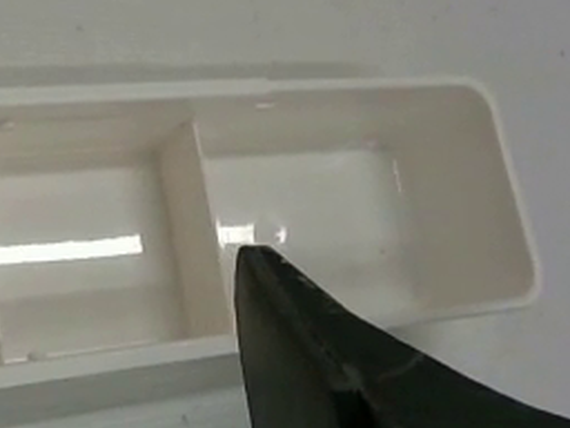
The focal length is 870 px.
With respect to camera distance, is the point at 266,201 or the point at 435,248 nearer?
the point at 266,201

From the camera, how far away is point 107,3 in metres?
0.38

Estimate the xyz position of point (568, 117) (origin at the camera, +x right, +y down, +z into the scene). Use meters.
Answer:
(0.150, -0.053, 0.498)

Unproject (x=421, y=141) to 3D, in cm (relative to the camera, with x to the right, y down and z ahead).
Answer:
(6.2, -3.4, 41.8)

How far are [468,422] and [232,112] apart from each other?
10.74 inches

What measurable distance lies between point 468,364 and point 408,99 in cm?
12.9

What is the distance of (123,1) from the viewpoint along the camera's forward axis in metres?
0.38

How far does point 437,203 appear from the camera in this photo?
415 mm

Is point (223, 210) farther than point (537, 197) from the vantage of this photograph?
No

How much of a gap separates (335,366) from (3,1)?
1.010 feet

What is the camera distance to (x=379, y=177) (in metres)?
0.42

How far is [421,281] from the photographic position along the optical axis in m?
0.42

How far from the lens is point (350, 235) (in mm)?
409

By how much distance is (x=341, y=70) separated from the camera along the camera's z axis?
43.2 cm

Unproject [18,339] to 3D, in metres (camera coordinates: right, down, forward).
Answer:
(-0.101, 0.048, 0.322)

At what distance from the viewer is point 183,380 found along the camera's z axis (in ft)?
1.16

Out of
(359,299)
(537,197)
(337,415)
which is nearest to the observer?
(337,415)

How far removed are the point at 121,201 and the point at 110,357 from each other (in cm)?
9.4

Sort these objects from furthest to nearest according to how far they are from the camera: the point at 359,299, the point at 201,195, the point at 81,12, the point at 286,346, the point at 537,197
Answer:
the point at 537,197
the point at 359,299
the point at 81,12
the point at 201,195
the point at 286,346

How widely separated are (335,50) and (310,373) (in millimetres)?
349

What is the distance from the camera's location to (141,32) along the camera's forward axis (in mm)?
384

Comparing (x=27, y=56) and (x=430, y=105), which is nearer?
(x=27, y=56)

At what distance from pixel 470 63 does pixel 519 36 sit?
4.2cm
